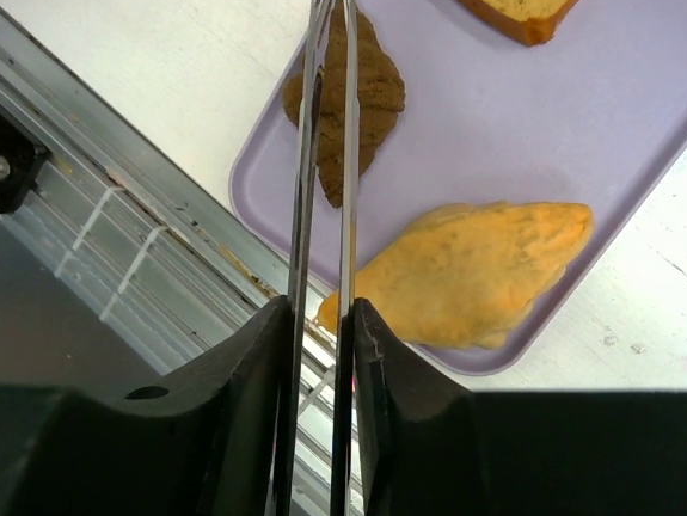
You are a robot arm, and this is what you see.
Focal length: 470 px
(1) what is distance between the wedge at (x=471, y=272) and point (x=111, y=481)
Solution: That's roughly 0.222 m.
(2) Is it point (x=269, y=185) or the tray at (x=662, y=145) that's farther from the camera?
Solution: Point (x=269, y=185).
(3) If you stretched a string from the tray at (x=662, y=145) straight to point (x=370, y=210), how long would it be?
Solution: That's roughly 0.170 m.
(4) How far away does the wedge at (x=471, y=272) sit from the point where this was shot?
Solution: Around 0.246 m.
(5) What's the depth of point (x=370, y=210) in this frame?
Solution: 0.303 m, roughly.
